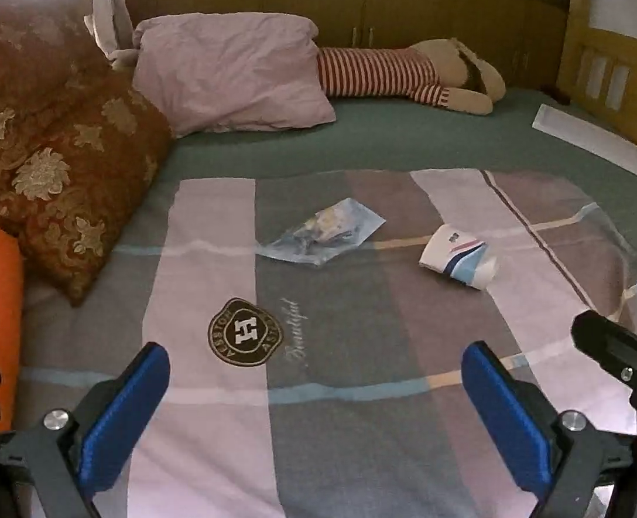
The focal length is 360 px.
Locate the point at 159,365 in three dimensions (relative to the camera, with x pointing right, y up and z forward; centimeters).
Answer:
(-4.9, -3.3, 10.1)

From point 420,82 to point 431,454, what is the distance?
1.00 metres

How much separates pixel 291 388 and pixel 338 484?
99mm

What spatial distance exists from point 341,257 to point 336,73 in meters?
0.69

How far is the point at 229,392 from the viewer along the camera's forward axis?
0.997ft

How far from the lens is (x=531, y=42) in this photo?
3.996 feet

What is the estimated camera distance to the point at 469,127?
85.0cm

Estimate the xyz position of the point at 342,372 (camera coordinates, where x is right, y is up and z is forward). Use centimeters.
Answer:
(2.2, -10.6, 32.6)

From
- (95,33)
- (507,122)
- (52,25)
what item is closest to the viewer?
(52,25)

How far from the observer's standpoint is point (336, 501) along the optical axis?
232mm

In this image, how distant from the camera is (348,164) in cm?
64.3

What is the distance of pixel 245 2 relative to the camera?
1.02 m

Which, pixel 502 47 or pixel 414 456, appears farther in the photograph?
pixel 502 47

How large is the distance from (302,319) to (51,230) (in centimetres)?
31.4

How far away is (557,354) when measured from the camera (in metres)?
0.33

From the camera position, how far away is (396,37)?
1.17m

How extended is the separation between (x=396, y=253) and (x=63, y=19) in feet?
2.19

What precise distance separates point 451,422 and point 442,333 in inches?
4.07

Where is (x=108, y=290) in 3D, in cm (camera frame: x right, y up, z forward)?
(-25.3, -4.1, 38.3)

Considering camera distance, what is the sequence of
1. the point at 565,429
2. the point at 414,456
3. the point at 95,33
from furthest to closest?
1. the point at 95,33
2. the point at 414,456
3. the point at 565,429

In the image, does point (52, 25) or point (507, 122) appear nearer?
point (52, 25)

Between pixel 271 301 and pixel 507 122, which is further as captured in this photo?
pixel 507 122

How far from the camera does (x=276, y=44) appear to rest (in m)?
0.80
